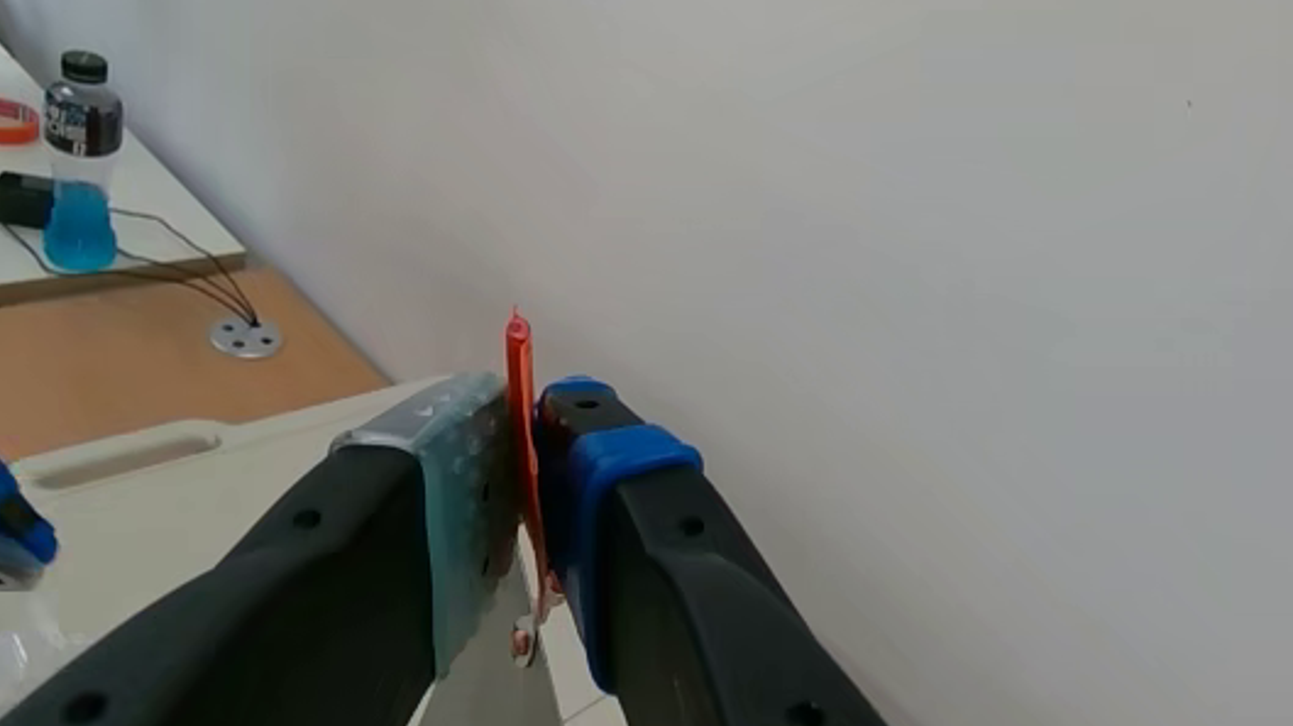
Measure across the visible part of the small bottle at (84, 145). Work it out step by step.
Real span: about 22.6 cm
Edges: (84, 52), (84, 270)
Apparent span = 270 - 52 = 218 px
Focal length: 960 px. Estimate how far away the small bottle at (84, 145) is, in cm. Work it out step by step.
Distance = focal length * real span / apparent span = 960 * 22.6 / 218 = 99.5 cm
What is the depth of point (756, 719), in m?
0.065
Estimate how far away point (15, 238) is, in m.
1.012
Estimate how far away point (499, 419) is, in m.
0.122
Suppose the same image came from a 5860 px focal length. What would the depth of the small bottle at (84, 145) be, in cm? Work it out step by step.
Distance = focal length * real span / apparent span = 5860 * 22.6 / 218 = 607.5 cm
